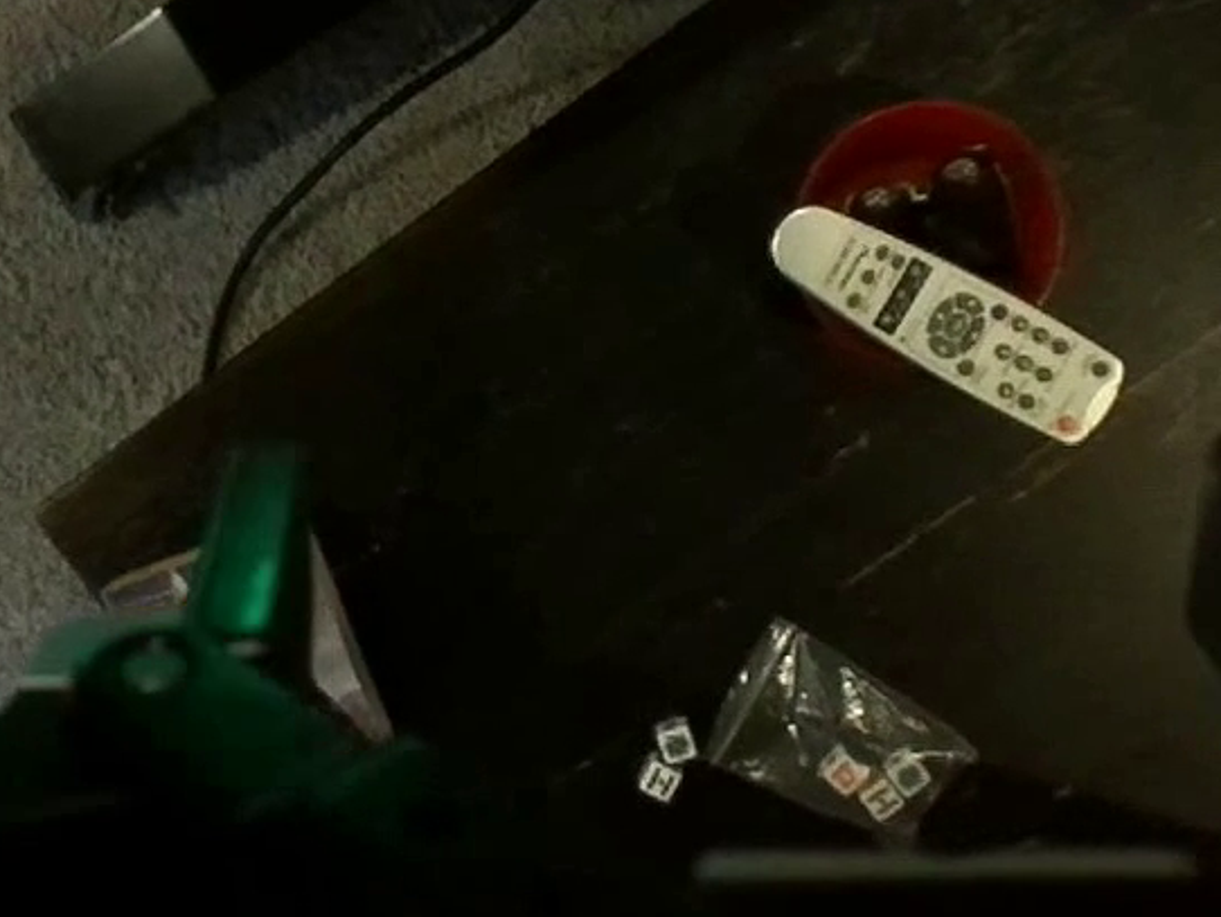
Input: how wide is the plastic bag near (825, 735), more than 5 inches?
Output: no
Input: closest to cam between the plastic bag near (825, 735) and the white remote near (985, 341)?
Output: white remote
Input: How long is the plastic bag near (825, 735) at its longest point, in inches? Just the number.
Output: 4.4
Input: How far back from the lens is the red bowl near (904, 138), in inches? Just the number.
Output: 28.7
